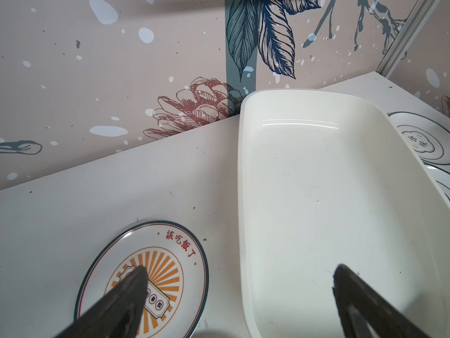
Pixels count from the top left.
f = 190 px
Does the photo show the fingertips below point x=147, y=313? no
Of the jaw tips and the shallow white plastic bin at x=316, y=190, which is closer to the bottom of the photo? the jaw tips
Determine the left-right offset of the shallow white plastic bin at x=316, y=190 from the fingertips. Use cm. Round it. 16cm right
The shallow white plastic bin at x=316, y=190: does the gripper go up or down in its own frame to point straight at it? down
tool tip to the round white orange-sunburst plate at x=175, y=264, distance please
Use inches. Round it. ~10in
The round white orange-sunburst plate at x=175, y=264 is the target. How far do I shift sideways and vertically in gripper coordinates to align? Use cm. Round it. 10cm left and 18cm down
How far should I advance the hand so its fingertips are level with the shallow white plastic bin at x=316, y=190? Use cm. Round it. ~26cm
